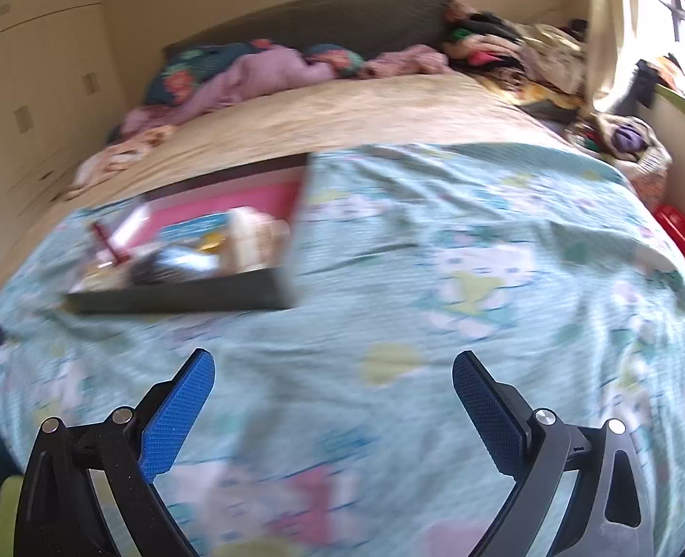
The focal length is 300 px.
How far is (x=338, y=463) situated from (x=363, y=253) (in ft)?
0.529

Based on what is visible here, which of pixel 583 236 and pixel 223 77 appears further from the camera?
pixel 223 77

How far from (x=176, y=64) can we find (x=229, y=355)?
1.581 metres

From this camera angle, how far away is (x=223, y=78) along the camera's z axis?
1156 mm

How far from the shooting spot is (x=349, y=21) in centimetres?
133.8

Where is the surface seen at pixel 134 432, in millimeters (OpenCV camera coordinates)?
(-56, 42, 57)

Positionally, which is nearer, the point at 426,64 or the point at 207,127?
the point at 207,127

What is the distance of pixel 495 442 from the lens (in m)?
0.071

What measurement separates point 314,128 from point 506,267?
523 mm

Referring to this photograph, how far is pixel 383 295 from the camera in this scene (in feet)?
0.671

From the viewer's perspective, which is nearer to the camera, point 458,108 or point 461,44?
point 458,108

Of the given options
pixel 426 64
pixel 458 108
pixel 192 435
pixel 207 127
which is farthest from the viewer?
pixel 426 64

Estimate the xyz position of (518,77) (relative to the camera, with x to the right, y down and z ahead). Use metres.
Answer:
(0.876, -0.975, 1.008)

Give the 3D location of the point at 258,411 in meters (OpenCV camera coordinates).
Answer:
(-0.051, 0.081, 0.163)

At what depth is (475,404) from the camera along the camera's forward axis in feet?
0.290

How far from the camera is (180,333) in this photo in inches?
8.10

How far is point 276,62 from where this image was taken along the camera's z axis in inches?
45.39

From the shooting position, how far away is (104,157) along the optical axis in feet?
2.709

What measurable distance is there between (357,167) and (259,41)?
1.704 m

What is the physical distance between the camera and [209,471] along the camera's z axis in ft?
0.446

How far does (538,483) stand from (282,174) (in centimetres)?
39.3

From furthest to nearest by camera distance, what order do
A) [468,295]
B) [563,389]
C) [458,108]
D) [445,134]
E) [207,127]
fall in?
1. [207,127]
2. [458,108]
3. [445,134]
4. [468,295]
5. [563,389]

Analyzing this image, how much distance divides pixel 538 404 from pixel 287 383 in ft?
0.488
